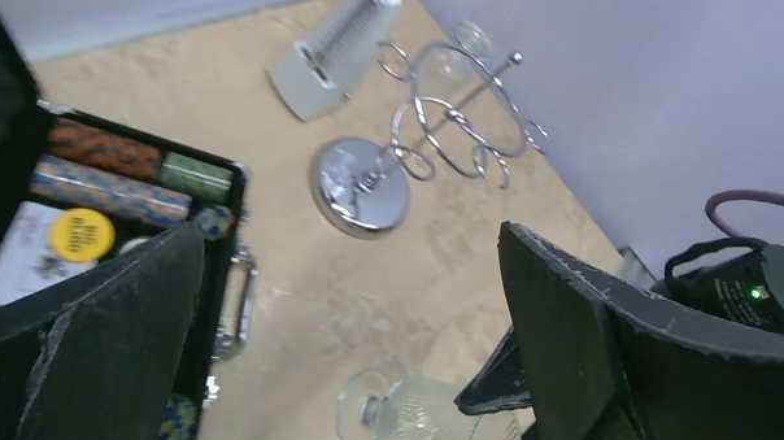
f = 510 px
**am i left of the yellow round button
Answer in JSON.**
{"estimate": false}

